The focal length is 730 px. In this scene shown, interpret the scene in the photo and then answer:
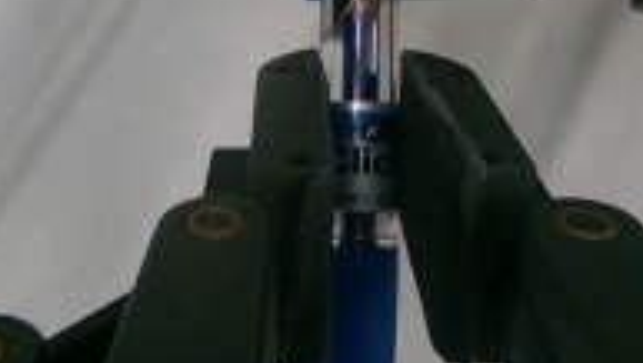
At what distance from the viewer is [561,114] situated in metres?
0.21

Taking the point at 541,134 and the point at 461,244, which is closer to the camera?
the point at 461,244

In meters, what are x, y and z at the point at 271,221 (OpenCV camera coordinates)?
(-0.005, 0.004, 0.078)

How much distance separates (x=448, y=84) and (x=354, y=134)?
0.52 inches

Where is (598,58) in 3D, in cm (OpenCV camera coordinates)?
(8.2, -3.7, 21.2)

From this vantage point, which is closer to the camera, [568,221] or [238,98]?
[568,221]

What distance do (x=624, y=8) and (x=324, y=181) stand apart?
0.17 metres

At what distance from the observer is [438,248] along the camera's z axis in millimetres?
84

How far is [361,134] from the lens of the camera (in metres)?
0.09

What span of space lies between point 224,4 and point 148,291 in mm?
129

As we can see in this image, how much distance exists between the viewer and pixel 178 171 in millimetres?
179

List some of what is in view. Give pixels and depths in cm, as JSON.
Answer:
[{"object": "blue pen", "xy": [364, 158], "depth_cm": 9.3}]

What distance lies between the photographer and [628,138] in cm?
21.6

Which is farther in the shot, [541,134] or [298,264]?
[541,134]

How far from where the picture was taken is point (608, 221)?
0.245ft

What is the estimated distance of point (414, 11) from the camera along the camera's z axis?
0.641ft

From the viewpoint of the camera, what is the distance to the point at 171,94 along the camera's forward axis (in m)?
0.18
